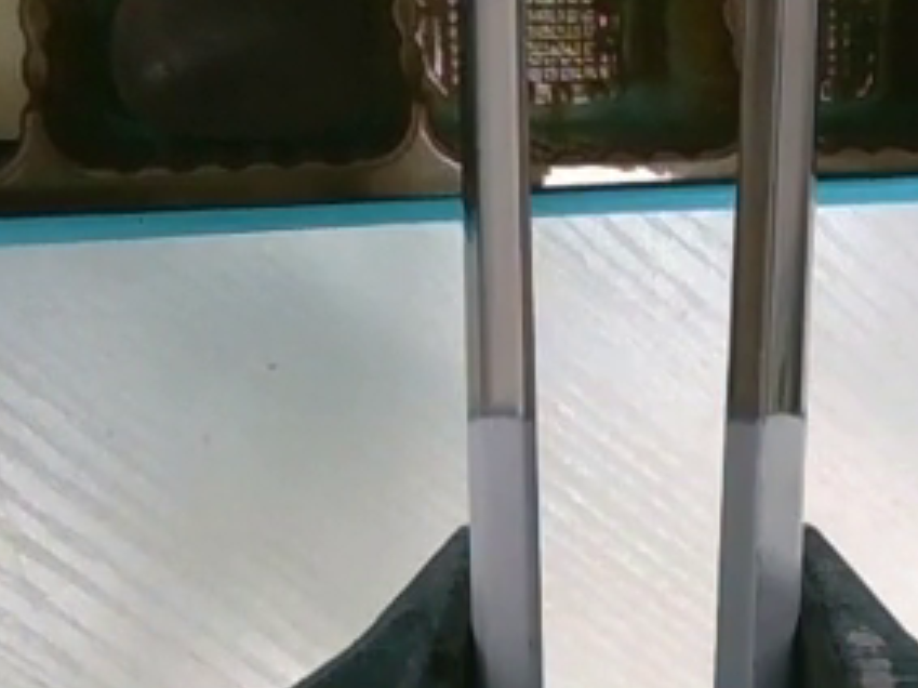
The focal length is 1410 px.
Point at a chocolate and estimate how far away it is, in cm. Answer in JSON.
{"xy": [238, 24], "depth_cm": 18.7}
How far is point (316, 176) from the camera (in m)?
0.16
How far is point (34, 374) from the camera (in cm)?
20.8
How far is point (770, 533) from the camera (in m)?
0.11
